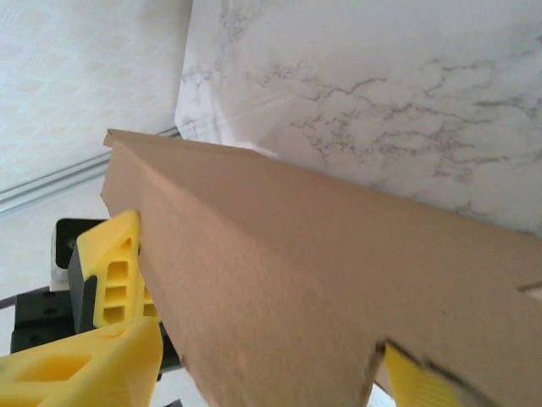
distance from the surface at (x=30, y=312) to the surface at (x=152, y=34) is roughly 34.9 centimeters
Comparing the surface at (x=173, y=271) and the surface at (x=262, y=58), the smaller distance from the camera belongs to the surface at (x=173, y=271).
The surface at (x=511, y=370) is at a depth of 6.4 centimeters.
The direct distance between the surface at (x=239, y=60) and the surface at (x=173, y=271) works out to 26.7 centimeters.
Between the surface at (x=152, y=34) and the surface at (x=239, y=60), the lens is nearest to the surface at (x=239, y=60).
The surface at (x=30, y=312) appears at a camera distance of 18.8 centimeters.
